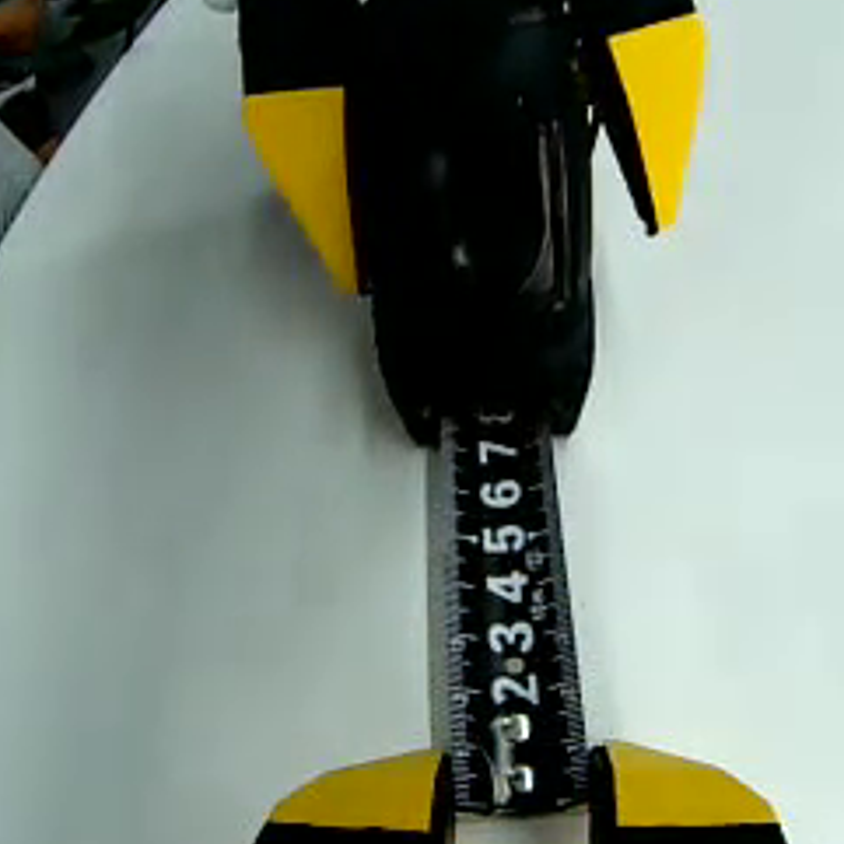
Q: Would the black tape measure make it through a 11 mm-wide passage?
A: no
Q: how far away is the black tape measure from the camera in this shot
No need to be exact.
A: Roughly 134 mm.
